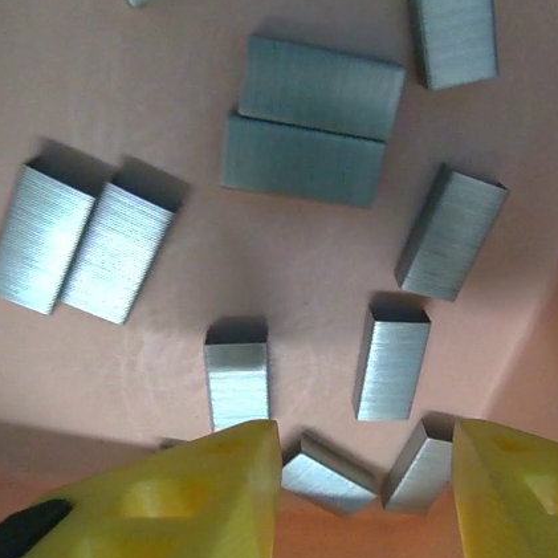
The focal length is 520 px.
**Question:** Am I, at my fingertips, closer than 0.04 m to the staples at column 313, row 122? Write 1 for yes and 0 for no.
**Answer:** 0

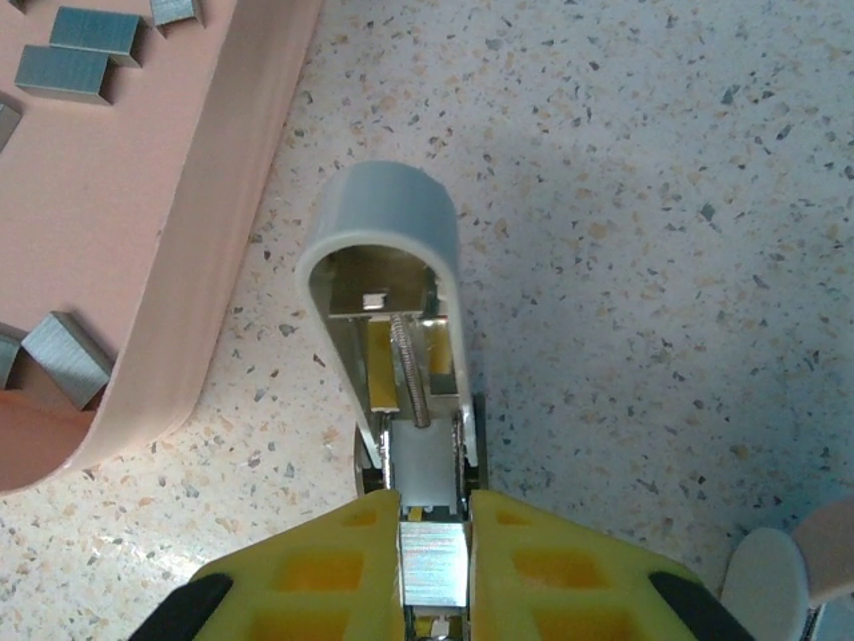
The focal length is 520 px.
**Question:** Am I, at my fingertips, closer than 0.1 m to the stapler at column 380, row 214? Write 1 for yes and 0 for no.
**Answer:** 1

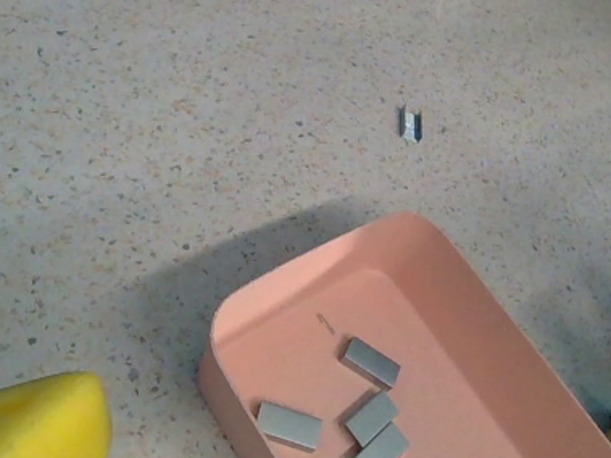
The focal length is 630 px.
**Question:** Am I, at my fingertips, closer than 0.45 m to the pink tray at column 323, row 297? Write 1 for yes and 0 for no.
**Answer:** 1

